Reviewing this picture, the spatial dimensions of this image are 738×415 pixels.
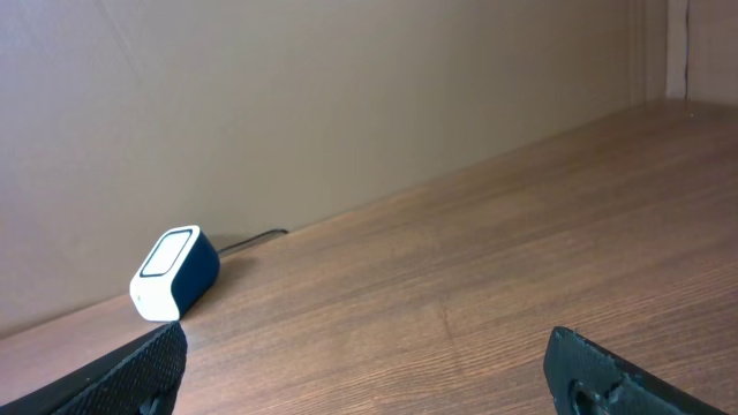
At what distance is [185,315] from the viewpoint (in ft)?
1.703

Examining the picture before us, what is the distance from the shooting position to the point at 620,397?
68 millimetres

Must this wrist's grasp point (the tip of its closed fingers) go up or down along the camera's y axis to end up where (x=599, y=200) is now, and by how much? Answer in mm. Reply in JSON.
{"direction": "up", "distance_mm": 42}

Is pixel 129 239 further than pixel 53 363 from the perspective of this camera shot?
Yes

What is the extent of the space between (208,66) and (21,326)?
605 mm

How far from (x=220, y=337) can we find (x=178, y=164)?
0.287 m

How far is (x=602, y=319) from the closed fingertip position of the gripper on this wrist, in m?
0.276

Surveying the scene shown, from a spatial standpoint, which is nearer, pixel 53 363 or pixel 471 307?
pixel 471 307

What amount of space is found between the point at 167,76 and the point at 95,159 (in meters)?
0.179

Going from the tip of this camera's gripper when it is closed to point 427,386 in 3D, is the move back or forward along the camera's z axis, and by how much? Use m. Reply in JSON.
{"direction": "forward", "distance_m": 0.198}

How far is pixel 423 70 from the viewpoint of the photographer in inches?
21.95

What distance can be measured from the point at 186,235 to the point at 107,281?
23.7cm

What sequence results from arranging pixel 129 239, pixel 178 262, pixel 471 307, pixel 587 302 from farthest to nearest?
pixel 129 239 → pixel 178 262 → pixel 471 307 → pixel 587 302

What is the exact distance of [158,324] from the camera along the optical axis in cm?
52.5

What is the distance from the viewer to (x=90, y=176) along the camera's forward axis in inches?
22.79

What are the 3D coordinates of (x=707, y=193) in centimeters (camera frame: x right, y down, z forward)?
(34.8, -1.3, 37.7)

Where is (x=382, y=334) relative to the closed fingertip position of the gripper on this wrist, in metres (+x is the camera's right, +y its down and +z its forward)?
(0.016, 0.089, 0.265)

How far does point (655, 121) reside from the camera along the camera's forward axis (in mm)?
549

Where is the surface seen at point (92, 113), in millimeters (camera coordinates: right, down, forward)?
(-397, -135, 539)

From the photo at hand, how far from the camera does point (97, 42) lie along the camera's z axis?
501mm

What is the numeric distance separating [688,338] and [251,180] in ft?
1.815

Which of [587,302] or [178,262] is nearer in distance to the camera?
[587,302]

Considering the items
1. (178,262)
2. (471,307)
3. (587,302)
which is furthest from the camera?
(178,262)

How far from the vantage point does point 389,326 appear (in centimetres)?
36.6

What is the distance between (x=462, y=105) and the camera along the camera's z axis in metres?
0.585

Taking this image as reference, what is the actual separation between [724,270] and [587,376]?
0.322m

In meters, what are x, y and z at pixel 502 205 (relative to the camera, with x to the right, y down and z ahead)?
(0.179, 0.000, 0.491)
